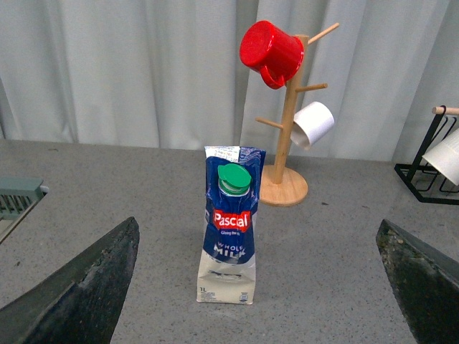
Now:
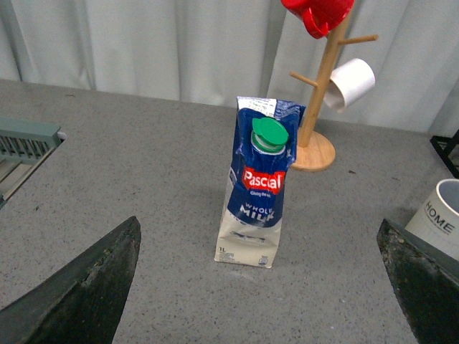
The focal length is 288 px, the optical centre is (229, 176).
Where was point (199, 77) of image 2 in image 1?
[176, 125]
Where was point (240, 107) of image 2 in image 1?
[207, 155]
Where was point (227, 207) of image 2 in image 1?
[203, 247]
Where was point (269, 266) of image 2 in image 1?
[250, 302]
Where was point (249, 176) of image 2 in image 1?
[219, 217]
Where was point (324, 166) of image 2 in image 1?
[298, 200]
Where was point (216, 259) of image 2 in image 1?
[198, 299]
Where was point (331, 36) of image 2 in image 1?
[289, 85]
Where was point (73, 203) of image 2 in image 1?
[55, 255]
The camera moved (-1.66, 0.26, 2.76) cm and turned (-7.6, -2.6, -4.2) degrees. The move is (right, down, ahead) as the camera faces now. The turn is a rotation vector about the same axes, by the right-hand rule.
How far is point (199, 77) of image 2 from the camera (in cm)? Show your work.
Same point in image 1: (176, 125)
Lens distortion: small
Corrected for the turn = (176, 125) rotated by (7.6, 2.6, 4.2) degrees = (193, 82)
Parallax in x = 193 − 199 = -6 px, too small to triangulate
Depth ≈ 64.5 cm
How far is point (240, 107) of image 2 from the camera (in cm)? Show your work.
Same point in image 1: (207, 155)
Lens distortion: small
Corrected for the turn = (207, 155) rotated by (7.6, 2.6, 4.2) degrees = (223, 115)
Parallax in x = 223 − 240 = -17 px
Pixels from centre = 223 − 229 = -6 px
Depth = (focal length × move right − pixels from centre × move ahead) ÷ parallax = (288 × (-1.66) − (-6) × 2.76) ÷ (-17) = (-478.08 − (-16.56)) ÷ (-17) = -461.52 ÷ (-17) = 27.1 cm
